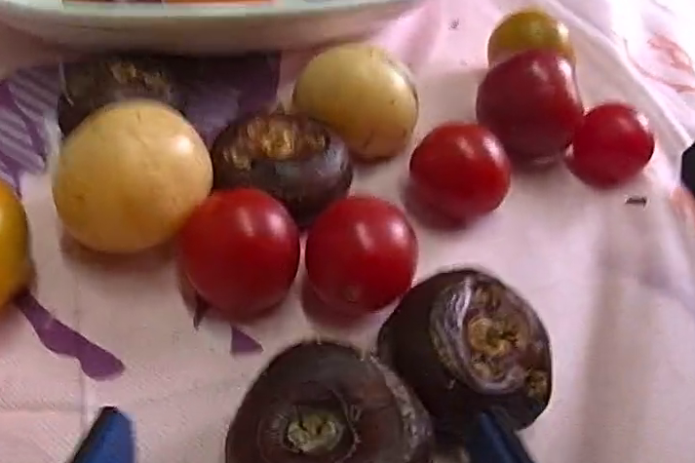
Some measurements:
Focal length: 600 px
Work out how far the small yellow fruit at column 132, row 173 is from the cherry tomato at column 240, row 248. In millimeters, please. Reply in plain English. The small yellow fruit at column 132, row 173 and the cherry tomato at column 240, row 248 are 32 mm apart.
